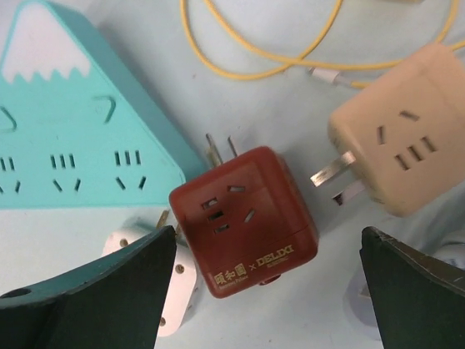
If the image were displayed upside down on a monitor, which of the beige cube adapter at (x=424, y=127) or the red Delixi cube adapter at (x=242, y=214) would a viewer see further up the screen?
=> the red Delixi cube adapter
Which way, right or left in the image, would the beige cube adapter at (x=424, y=127) be shoved if the red Delixi cube adapter at (x=242, y=214) were pushed straight into it?
=> right
Seen by the camera, which item is not farther left, the red Delixi cube adapter at (x=242, y=214) or the beige cube adapter at (x=424, y=127)?
=> the beige cube adapter
